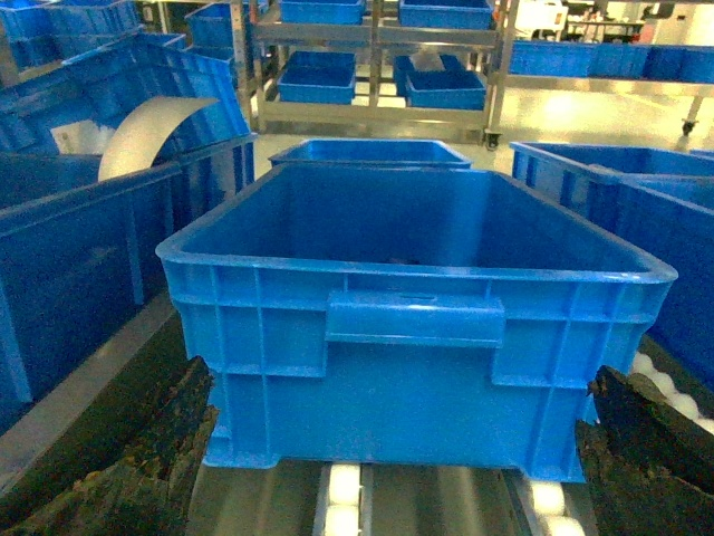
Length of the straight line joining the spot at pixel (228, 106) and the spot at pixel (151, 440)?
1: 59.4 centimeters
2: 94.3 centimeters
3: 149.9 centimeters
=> 2
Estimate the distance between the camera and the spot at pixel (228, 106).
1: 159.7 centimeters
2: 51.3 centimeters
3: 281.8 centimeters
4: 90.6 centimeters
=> 4
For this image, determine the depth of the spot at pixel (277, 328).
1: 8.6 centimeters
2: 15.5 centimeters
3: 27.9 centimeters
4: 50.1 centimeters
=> 3
